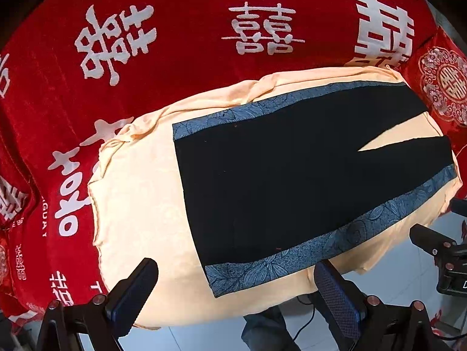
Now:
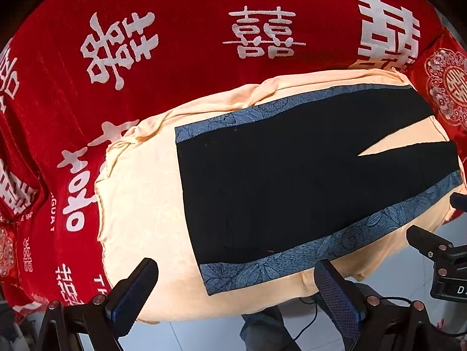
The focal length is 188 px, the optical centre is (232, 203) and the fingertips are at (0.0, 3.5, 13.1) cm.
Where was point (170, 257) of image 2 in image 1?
[172, 259]
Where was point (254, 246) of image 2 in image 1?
[255, 246]
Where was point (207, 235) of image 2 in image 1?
[211, 234]
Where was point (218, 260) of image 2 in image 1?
[223, 260]
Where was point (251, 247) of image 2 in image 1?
[253, 247]
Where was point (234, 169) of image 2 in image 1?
[236, 165]
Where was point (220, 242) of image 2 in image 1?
[223, 242]
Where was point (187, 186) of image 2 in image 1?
[187, 185]
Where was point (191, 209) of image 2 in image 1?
[192, 208]
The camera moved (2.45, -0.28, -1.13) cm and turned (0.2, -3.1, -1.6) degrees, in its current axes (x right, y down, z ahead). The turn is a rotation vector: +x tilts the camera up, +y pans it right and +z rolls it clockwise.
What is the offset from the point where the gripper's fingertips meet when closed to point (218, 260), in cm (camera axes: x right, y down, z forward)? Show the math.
Match in image 1: (223, 260)
Lens distortion: small
With the camera's turn undone = (223, 260) rotated by (-0.2, 3.1, 1.6) degrees = (232, 261)
Shift in x = 232 - 218 = 14 px
Pixels from centre = 232 - 232 = 0 px
Depth = (focal length * move right - pixels from centre * move ahead) / shift = (188 * 2.45 - 0 * (-1.13)) / 14 = (460.6 - 0) / 14 = 460.6 / 14 = 32.9 cm
Right of the camera: about -2.7 cm
Down from the camera: about 10.2 cm
From the fingertips = (right, down, depth) - fingertips = (-2.7, 10.2, 32.9) - (0.0, 3.5, 13.1) = (-2.7, 6.7, 19.8) cm
Between the fingers? no
